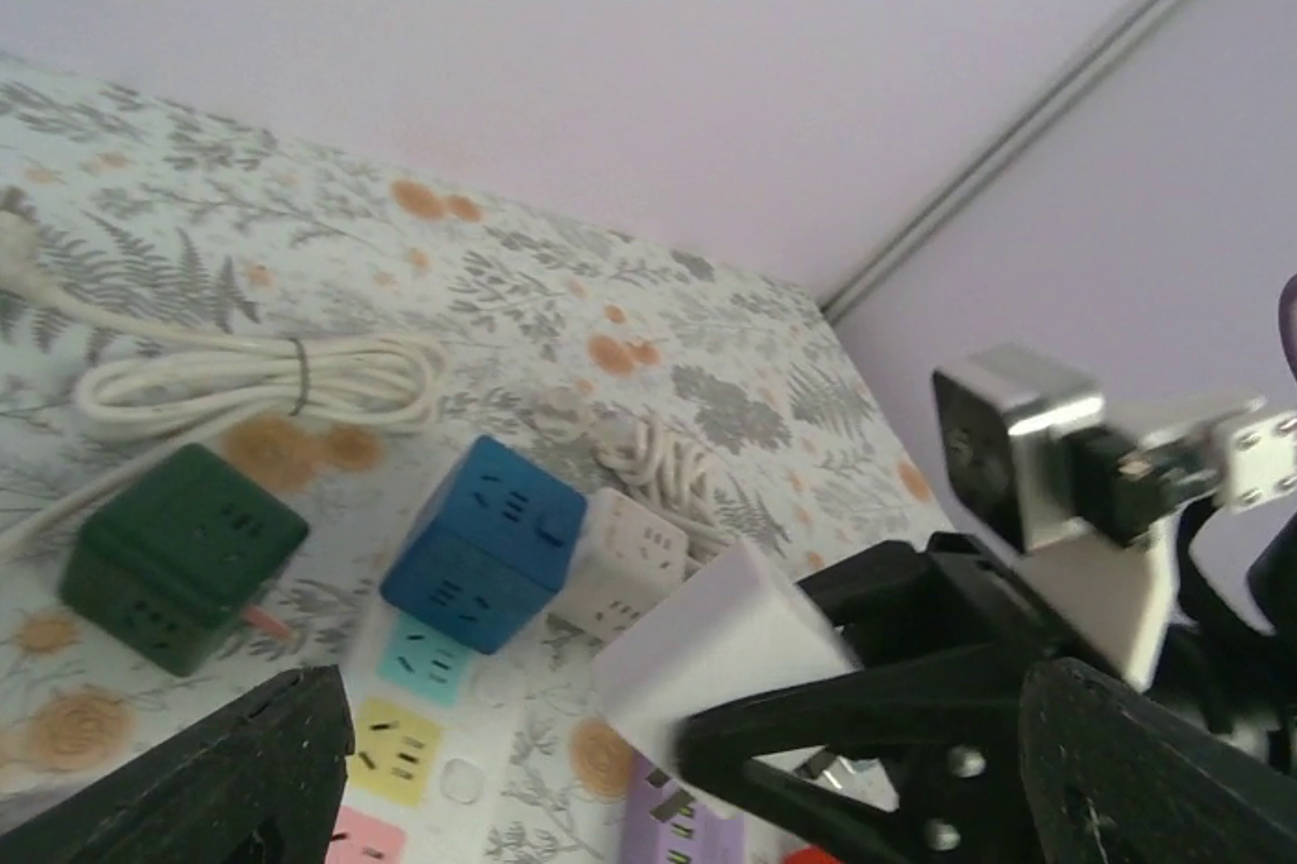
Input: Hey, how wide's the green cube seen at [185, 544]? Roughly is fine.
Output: ~6 cm
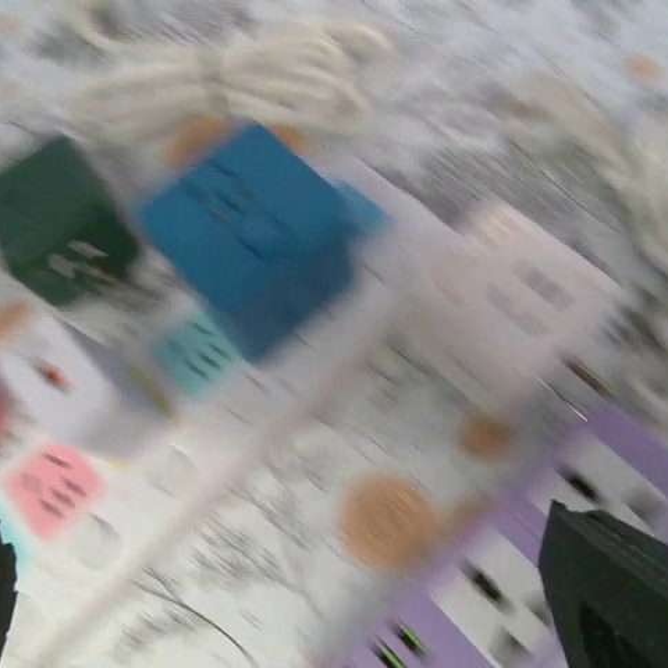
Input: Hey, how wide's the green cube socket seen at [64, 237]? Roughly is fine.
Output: ~6 cm
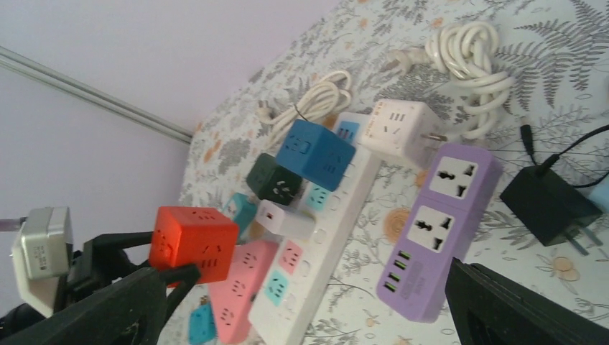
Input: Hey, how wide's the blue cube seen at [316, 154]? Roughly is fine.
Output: ~8 cm
